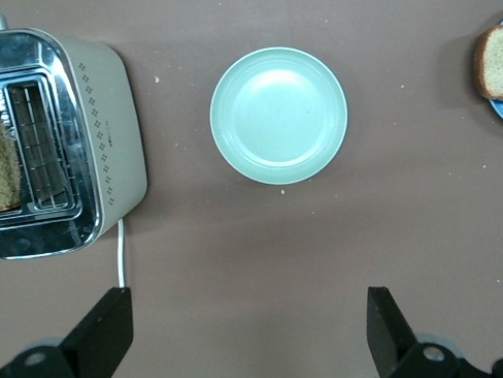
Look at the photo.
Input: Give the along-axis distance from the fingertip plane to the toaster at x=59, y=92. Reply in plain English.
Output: Approx. 26.2 centimeters.
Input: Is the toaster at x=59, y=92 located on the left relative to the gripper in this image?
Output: yes
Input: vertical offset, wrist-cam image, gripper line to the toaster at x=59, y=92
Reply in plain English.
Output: That's 9.4 centimeters up, gripper frame.
